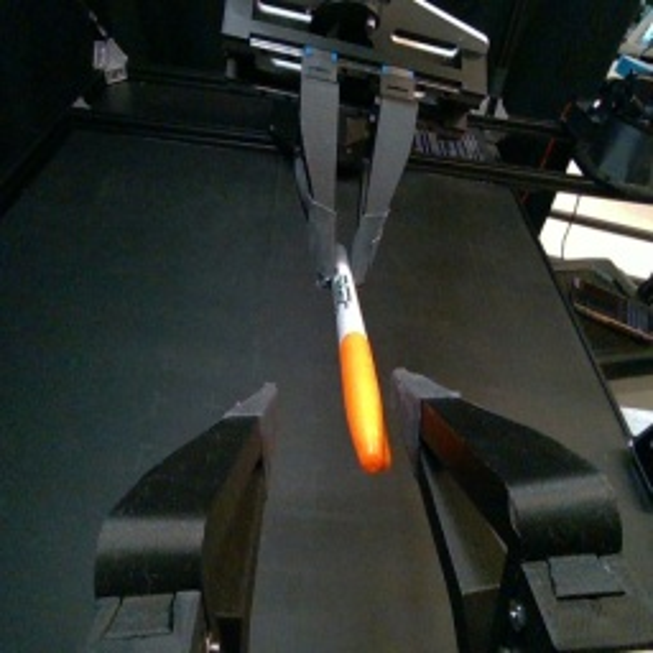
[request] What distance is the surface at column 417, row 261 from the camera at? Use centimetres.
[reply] It's about 54 centimetres away.
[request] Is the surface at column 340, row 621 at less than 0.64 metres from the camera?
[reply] yes
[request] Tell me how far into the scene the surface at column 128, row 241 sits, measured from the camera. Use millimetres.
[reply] Maybe 499 millimetres.
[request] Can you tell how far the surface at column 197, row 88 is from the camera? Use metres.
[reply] Its depth is about 0.77 metres.
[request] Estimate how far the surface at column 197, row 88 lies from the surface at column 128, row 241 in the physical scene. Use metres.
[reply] roughly 0.38 metres
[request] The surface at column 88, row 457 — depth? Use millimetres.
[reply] The surface at column 88, row 457 sits about 338 millimetres away.
